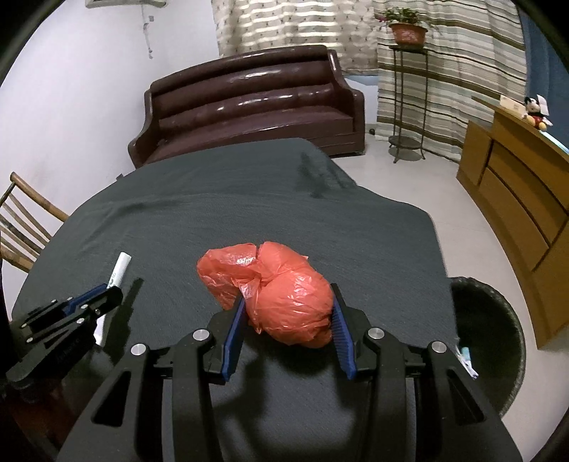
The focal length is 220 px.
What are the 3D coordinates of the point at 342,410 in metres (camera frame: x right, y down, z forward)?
(0.033, 0.102, 0.098)

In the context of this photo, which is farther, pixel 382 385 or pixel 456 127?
pixel 456 127

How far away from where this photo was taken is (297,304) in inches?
3.64

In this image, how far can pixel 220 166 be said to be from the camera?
391 millimetres

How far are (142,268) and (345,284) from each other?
0.210 m

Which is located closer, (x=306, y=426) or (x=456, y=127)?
(x=306, y=426)

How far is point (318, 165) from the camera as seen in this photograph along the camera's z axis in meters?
0.374

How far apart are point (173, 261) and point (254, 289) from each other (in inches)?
5.58

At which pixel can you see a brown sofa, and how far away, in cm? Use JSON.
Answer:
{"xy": [249, 110], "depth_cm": 165.2}

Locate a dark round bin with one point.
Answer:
[498,338]

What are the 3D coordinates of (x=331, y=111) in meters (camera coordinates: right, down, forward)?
(0.355, -1.032, 1.526)

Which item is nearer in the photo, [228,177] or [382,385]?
[382,385]

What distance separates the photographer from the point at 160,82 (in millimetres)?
1390

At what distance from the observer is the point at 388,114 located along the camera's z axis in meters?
1.632

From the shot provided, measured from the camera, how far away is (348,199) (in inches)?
9.61

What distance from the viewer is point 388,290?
152 millimetres

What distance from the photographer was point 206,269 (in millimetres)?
123

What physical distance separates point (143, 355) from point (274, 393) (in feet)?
0.292

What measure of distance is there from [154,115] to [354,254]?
7.294 ft
